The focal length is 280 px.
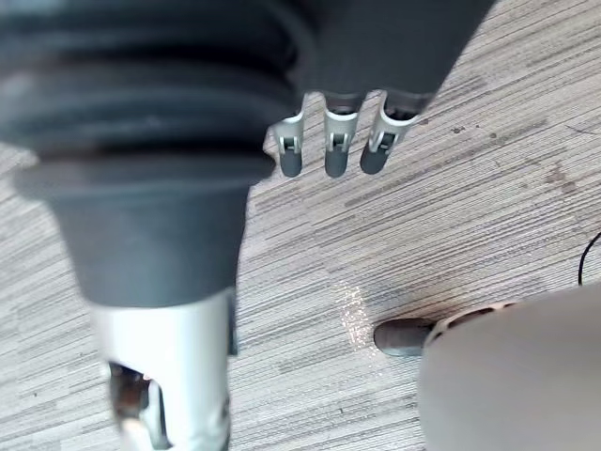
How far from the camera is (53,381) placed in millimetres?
763

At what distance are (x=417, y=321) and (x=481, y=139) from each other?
1.178 ft

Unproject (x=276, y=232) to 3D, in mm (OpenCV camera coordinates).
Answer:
(-35, -7, 624)

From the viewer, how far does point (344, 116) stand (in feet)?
0.438

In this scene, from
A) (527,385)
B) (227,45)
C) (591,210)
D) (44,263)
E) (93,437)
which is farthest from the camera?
(44,263)

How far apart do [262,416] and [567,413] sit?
0.569 m

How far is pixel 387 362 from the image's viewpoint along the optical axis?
0.537 meters

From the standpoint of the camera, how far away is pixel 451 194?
1.723 ft

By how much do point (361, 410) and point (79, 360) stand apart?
73.2cm

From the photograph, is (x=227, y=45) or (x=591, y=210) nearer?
(x=227, y=45)

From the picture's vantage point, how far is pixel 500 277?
1.563 feet

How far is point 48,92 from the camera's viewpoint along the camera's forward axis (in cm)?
3.7

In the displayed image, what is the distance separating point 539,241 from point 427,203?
7.23 inches

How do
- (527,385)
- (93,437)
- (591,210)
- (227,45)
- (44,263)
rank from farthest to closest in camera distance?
1. (44,263)
2. (93,437)
3. (591,210)
4. (527,385)
5. (227,45)

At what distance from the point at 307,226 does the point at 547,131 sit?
46.5 centimetres

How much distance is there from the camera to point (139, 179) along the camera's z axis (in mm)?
42

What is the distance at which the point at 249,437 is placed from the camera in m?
0.578

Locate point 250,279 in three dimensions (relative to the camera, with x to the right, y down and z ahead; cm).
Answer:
(-9.7, 10.1, 65.3)

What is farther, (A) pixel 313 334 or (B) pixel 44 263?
(B) pixel 44 263

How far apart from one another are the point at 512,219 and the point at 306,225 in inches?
14.46

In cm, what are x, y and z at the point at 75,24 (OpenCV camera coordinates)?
(-2.7, -2.6, 3.5)

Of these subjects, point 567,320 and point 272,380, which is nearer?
point 567,320

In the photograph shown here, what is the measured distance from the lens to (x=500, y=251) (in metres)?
0.481
